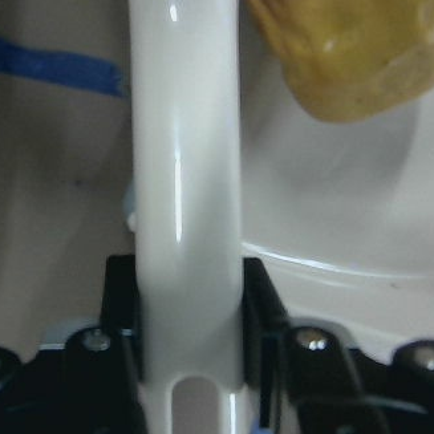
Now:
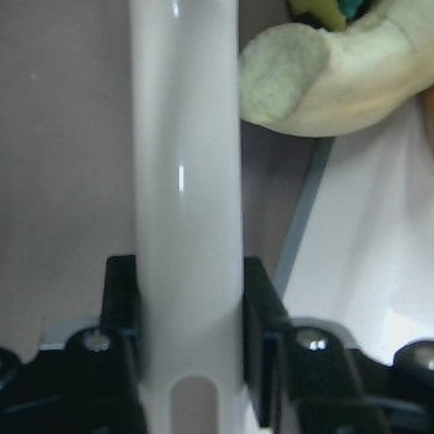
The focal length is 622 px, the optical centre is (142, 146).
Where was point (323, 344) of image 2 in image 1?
on the gripper
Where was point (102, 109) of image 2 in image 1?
out of view
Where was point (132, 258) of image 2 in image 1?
on the gripper
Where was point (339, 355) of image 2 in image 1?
on the gripper
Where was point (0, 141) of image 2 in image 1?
out of view
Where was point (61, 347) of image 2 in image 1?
on the gripper
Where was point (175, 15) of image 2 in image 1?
moved
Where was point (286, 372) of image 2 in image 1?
on the gripper
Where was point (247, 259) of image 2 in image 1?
on the gripper
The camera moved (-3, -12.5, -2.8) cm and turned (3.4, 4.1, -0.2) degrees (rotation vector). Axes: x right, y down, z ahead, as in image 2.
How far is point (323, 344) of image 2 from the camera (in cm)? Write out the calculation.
Match in image 1: it moves with the camera, so can't triangulate
Estimated depth ~ 10.9 cm
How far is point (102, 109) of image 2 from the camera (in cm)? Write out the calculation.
Match in image 1: out of view, so can't triangulate
Estimated depth ~ 18.4 cm
